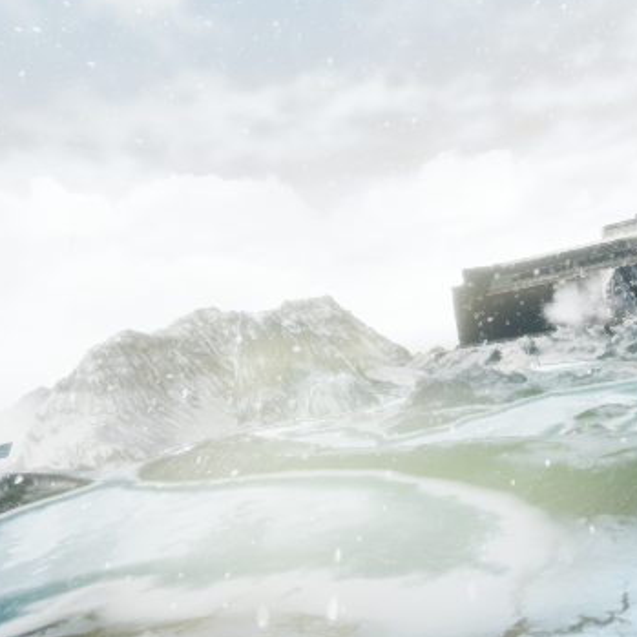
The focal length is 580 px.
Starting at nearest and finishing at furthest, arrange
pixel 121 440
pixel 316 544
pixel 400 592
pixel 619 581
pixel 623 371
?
pixel 619 581, pixel 400 592, pixel 316 544, pixel 623 371, pixel 121 440

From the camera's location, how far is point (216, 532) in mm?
11120

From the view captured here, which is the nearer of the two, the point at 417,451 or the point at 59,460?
the point at 417,451

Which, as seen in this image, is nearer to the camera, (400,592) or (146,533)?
(400,592)

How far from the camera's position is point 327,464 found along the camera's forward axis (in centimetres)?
1361

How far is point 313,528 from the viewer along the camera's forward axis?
10140 millimetres

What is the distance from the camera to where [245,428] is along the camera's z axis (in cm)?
2374

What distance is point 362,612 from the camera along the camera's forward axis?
20.0 feet

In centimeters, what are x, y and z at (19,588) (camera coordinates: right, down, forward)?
(-525, 479, 996)

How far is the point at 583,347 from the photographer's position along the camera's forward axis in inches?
1035

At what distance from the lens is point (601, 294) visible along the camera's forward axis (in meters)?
30.3

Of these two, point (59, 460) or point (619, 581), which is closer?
point (619, 581)

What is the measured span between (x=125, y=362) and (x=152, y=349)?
6.38 feet

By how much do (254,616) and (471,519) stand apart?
153 inches

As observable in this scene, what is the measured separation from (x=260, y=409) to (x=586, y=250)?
69.6 ft

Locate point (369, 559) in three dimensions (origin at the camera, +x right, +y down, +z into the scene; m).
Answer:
(0.73, 3.48, 7.98)

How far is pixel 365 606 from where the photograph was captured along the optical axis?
6.24 meters

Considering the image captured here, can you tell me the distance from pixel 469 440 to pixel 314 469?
383 centimetres

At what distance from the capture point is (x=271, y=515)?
11483 mm

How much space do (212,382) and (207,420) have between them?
111 inches

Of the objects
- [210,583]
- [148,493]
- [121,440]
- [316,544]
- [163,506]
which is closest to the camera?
[210,583]

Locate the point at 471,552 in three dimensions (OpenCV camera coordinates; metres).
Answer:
(2.05, 3.15, 7.41)

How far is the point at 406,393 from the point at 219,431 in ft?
26.9
